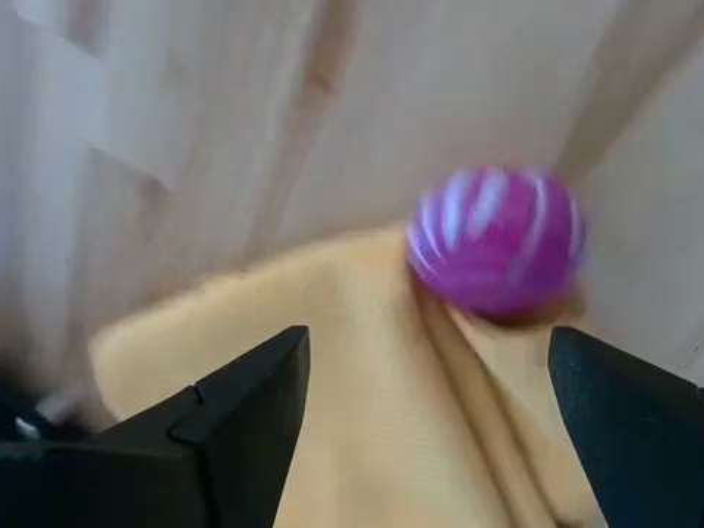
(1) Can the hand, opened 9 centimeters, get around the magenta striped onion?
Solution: yes
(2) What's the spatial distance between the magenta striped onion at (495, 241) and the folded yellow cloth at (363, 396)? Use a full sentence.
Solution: distance from the magenta striped onion to the folded yellow cloth is roughly 8.6 centimeters
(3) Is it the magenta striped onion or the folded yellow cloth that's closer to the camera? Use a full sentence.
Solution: In the comparison between the magenta striped onion and the folded yellow cloth, the closer to the camera is the magenta striped onion.
